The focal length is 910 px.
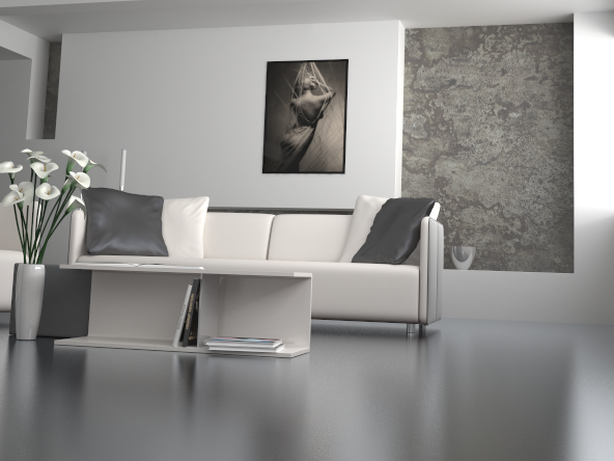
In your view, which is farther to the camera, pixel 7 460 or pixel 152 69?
pixel 152 69

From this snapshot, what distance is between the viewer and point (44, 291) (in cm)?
405

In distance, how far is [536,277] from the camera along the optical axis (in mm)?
7300

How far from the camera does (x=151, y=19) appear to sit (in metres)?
7.99

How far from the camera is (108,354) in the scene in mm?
3335

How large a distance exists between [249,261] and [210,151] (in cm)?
290

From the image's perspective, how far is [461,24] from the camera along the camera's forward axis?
7789mm

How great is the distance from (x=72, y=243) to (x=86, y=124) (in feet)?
10.1

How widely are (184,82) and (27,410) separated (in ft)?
21.3

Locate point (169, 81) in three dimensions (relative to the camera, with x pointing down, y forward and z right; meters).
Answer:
(-1.36, 8.30, -1.26)

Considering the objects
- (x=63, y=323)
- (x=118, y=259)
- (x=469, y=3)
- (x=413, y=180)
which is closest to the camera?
(x=63, y=323)

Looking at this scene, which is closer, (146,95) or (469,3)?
(469,3)

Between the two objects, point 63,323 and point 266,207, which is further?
point 266,207

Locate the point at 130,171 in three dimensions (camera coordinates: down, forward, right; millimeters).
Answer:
(-538, 8351, -1615)

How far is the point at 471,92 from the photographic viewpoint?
25.6 ft

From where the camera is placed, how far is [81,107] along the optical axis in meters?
8.53

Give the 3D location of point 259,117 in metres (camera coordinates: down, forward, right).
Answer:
(-1.00, 8.03, -0.42)

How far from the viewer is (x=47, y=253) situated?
8.53m

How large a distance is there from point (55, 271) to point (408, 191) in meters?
4.38

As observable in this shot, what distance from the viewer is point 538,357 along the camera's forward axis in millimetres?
3834

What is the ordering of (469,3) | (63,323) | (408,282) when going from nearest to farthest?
(63,323) → (408,282) → (469,3)

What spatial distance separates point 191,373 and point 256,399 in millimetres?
572

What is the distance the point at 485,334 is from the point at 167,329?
2.17 m
